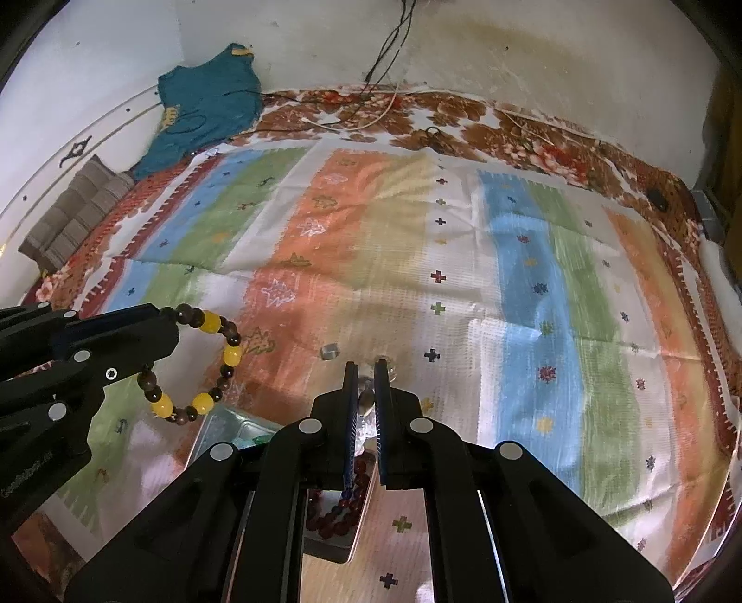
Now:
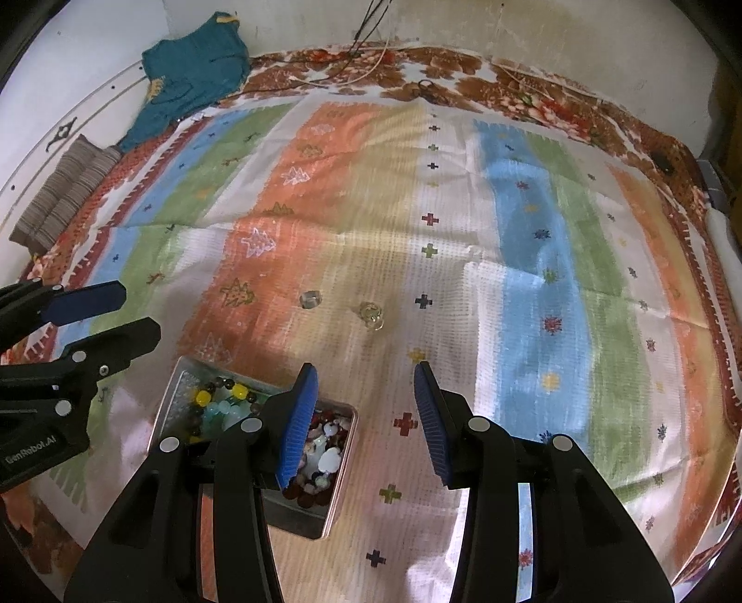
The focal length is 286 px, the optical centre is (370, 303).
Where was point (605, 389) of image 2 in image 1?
[596, 428]
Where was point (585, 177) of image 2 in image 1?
[582, 225]
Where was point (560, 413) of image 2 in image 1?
[553, 452]
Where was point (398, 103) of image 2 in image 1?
[406, 152]
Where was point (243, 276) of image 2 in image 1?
[263, 325]
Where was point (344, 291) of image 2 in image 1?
[360, 346]
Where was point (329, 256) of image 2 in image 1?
[345, 311]
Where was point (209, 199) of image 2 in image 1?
[227, 243]
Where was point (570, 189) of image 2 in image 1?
[568, 238]
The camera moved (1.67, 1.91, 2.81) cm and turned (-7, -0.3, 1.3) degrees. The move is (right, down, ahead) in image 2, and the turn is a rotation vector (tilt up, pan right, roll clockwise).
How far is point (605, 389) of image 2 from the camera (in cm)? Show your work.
In image 1: (596, 428)
Lens distortion: too large to triangulate
Estimated depth ≈ 21.4 cm
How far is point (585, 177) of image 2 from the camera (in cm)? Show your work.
In image 1: (582, 225)
Lens distortion: too large to triangulate
Estimated depth ≈ 38.5 cm
